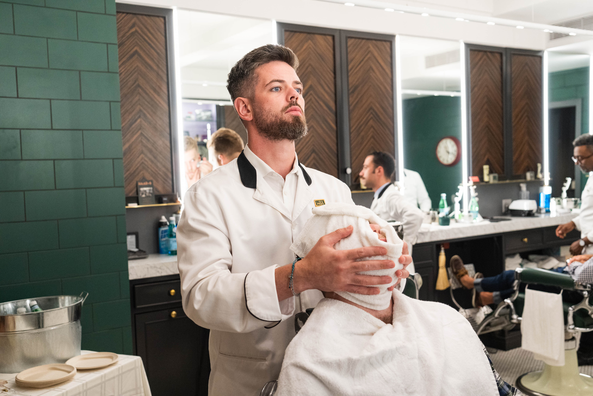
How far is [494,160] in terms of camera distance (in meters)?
4.82

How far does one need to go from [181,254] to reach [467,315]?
343cm

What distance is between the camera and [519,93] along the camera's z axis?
4.98 meters

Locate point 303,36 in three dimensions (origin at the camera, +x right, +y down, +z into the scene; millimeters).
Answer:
(58, -1267, 3791)

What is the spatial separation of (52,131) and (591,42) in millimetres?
5240

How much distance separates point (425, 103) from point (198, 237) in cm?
367

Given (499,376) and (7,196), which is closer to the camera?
(499,376)

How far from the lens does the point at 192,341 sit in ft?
9.67

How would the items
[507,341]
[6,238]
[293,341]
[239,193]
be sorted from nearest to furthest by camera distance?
[293,341]
[239,193]
[6,238]
[507,341]

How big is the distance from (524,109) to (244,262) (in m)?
4.56

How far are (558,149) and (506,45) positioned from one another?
5.14 feet

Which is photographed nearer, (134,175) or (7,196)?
(7,196)

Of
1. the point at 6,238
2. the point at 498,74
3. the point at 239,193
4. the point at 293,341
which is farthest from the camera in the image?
the point at 498,74

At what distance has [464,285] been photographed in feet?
13.2

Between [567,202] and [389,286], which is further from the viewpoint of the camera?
[567,202]

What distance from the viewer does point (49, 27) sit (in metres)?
2.36

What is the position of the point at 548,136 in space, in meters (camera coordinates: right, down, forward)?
(2.81, -0.69, 5.38)

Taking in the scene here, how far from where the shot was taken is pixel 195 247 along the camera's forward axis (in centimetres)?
129

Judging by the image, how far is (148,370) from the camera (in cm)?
283

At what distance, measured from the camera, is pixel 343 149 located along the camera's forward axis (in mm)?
3961

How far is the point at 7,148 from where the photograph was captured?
228cm

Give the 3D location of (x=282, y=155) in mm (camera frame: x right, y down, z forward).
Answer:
(-44, -134, 1513)

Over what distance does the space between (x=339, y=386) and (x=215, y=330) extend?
0.49m
